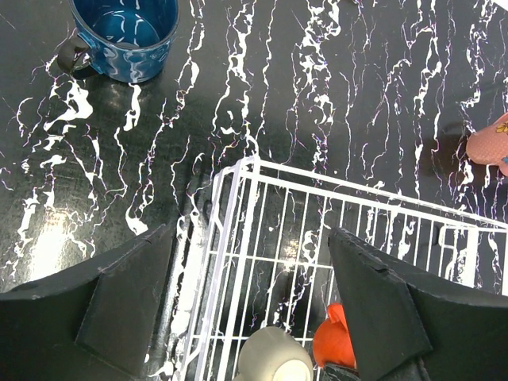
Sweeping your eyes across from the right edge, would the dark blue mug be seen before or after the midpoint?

After.

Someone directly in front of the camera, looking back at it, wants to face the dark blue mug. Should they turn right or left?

Right.

